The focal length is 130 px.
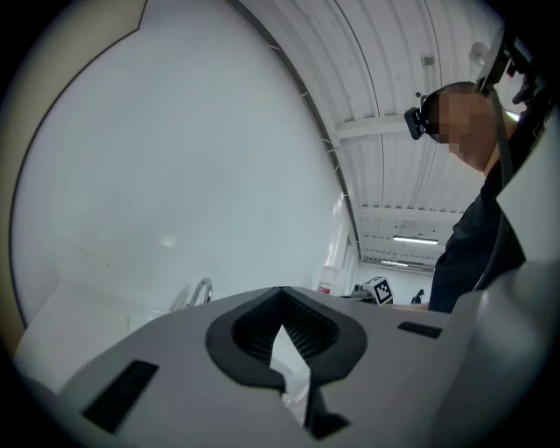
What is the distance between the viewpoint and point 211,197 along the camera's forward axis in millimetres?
554

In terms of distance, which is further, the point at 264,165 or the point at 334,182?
the point at 334,182

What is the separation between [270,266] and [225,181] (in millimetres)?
621

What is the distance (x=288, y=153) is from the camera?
97.4 centimetres

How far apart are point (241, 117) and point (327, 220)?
152.4cm

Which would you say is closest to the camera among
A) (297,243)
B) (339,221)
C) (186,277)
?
(186,277)

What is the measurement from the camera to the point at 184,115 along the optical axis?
39.2 cm

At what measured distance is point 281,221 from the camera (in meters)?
0.961

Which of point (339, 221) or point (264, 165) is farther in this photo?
point (339, 221)

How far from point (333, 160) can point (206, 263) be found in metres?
2.043

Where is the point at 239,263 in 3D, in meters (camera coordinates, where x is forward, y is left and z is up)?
(0.700, 0.226, -0.222)

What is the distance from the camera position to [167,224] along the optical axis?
1.370 ft

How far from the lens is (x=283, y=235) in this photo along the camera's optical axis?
988 mm

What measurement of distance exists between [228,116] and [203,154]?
26.9cm

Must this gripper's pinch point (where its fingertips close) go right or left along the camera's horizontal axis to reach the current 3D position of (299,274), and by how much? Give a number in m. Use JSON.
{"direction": "right", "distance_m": 0.180}

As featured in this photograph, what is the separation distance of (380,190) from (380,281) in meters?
2.489

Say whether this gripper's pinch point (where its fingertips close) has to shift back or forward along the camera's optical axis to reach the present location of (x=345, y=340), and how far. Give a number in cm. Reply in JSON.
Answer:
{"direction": "back", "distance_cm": 6.4}

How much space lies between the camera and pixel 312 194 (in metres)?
1.332

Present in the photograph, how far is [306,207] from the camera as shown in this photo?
1.251 metres

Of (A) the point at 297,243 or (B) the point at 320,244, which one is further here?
(B) the point at 320,244

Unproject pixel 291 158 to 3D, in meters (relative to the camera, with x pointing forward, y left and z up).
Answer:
(1.012, -0.093, 0.526)

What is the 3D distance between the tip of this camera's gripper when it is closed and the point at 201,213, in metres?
0.551

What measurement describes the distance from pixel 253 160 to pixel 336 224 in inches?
70.44

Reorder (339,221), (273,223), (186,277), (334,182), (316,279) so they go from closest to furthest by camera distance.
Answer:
(186,277) → (273,223) → (316,279) → (334,182) → (339,221)

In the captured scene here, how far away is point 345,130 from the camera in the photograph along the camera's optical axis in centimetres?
125.2

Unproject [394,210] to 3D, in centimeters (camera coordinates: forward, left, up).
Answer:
(230.4, -240.3, 28.0)

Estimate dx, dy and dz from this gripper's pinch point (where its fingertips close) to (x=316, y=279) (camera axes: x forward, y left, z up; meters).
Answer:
(1.489, -0.452, -0.664)
